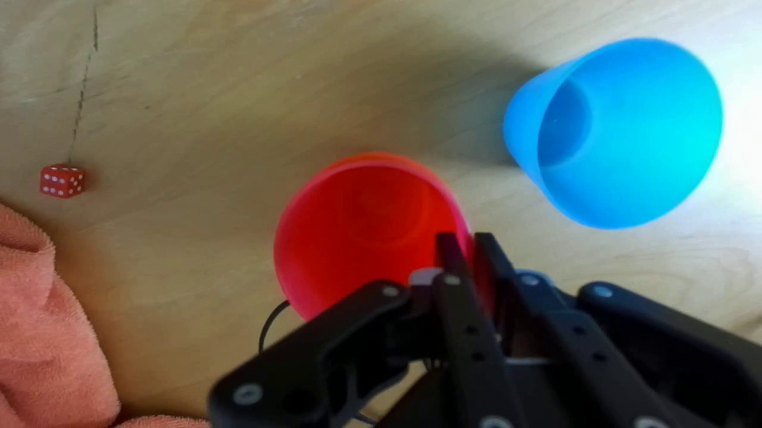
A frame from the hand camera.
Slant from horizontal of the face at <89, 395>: 34 deg
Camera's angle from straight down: 17 deg
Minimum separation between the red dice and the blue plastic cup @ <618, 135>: 24.1 cm
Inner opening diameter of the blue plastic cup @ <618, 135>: 6.9 cm
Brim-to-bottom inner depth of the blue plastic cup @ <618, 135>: 8.3 cm
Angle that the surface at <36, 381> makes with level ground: 7 deg
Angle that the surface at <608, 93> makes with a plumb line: 8 deg
